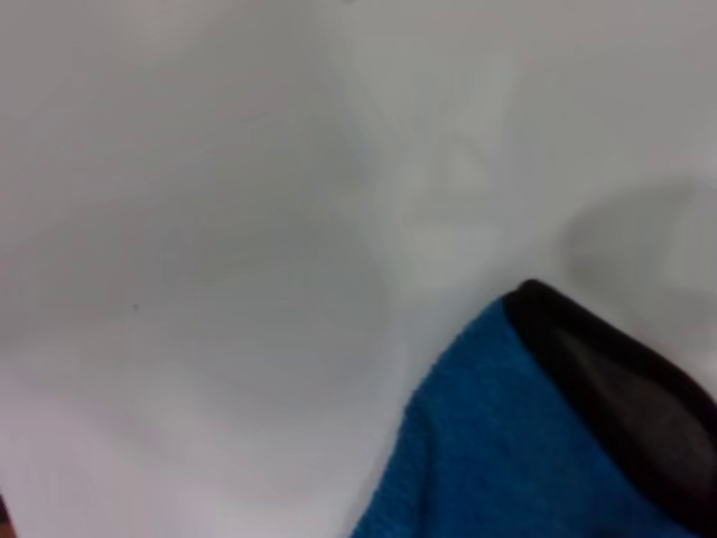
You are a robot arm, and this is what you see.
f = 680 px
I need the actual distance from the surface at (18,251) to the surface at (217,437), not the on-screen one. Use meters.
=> Around 0.077 meters.
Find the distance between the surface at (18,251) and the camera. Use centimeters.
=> Around 19.3 centimeters.
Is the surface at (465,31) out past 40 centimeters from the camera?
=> No.
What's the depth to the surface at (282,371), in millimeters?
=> Around 195 millimeters.
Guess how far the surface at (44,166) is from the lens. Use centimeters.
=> Around 19.1 centimeters.
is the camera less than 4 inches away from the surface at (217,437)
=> No.
